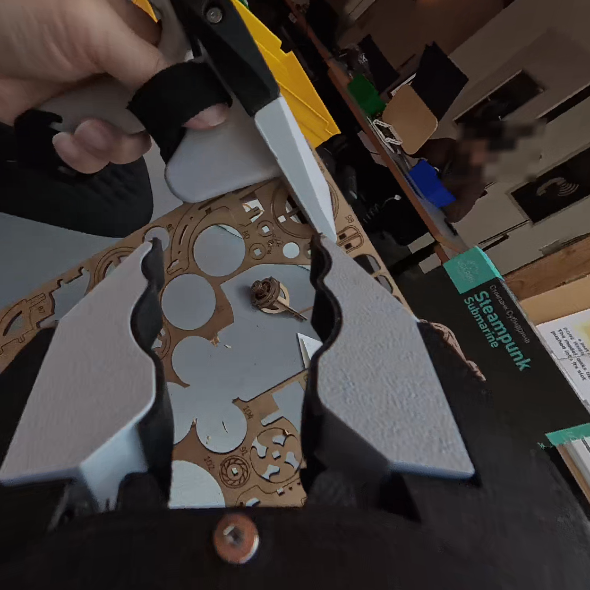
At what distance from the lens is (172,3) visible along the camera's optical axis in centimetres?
14.2

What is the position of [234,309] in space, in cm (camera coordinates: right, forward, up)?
(-5.8, 34.0, -1.2)

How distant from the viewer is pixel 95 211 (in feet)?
0.809

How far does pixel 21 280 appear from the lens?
7.80 inches

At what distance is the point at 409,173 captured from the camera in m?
2.182

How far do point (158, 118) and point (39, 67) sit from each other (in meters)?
0.054

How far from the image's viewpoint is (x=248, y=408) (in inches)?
6.56

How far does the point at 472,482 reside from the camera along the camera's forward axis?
0.067 meters

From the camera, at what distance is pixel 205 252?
16.8cm

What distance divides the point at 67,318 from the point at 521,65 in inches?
222.56

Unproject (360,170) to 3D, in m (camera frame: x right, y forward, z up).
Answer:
(0.377, 2.373, 0.776)

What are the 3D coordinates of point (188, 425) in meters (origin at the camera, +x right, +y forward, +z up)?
(-0.047, 0.162, -0.056)

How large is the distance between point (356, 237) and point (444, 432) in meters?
0.114

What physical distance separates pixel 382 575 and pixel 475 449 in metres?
0.030

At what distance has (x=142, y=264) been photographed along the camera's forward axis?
0.359 feet

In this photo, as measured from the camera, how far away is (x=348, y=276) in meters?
0.112

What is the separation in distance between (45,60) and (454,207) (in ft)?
8.301
